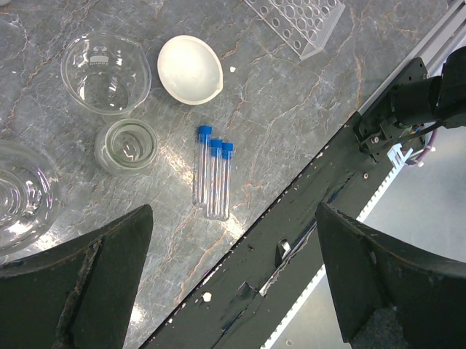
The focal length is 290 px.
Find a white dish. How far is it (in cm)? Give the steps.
Location: (188, 65)
Opposite edges: (164, 45), (215, 96)
Span in pixels = √((215 − 164)² + (96 − 45)²) = 72 px
Actual span ≈ 6.5 cm
Depth = focal length × actual span / span in pixels = 290 × 6.5 / 72 = 26.2 cm
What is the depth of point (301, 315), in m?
0.363
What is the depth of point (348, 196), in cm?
40.0
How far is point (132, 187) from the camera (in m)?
0.270
